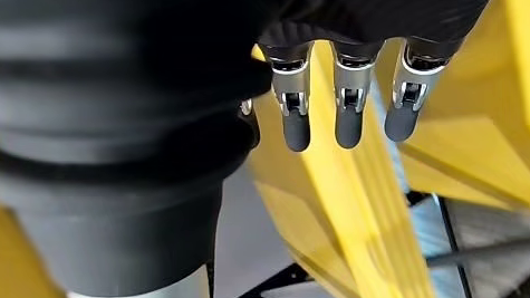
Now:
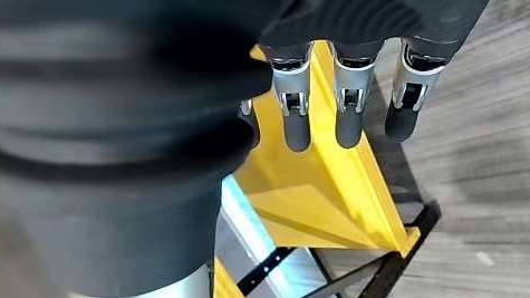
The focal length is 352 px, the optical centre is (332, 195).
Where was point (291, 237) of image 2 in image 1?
[436, 182]
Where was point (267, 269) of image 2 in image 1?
hidden
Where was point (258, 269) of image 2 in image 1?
hidden
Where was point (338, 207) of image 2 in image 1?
[521, 153]
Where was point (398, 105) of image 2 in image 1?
on the gripper
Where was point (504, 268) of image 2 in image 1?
out of view
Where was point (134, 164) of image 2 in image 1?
on the gripper
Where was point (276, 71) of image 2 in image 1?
on the gripper
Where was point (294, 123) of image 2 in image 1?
on the gripper
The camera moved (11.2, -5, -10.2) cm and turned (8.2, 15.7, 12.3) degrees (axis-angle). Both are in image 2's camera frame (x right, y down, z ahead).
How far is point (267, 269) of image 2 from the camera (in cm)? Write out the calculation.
In image 1: hidden, so can't triangulate
Depth ~ 96.8 cm
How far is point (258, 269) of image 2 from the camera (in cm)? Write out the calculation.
In image 1: hidden, so can't triangulate
Depth ~ 96.3 cm
